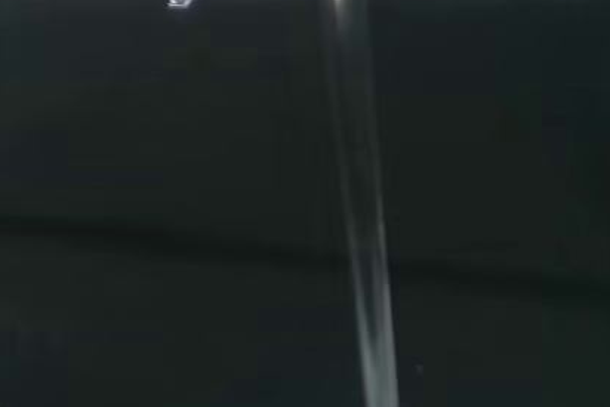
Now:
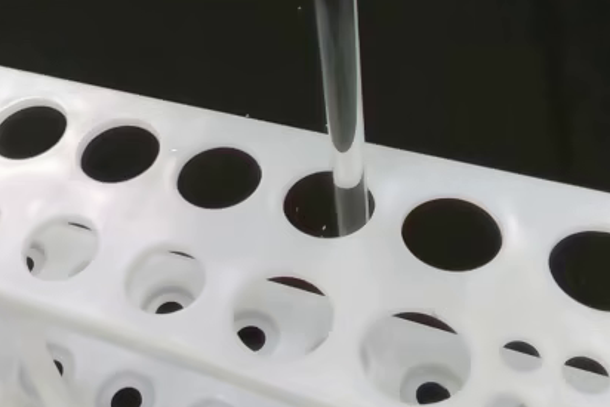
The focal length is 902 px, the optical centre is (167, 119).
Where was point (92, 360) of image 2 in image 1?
out of view
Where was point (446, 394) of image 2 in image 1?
out of view
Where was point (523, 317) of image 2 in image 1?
out of view
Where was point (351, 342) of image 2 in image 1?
out of view
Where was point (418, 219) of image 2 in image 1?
out of view
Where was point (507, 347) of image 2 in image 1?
out of view
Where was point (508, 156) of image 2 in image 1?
out of view
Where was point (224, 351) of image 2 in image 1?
out of view
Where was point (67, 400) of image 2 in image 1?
out of view
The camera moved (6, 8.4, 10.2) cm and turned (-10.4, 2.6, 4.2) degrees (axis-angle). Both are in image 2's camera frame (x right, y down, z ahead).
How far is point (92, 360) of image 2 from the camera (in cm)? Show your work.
Same point in image 1: out of view, so can't triangulate
Depth ≈ 29.4 cm
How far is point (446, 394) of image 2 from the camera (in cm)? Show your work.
Same point in image 1: out of view, so can't triangulate
Depth ≈ 27.6 cm
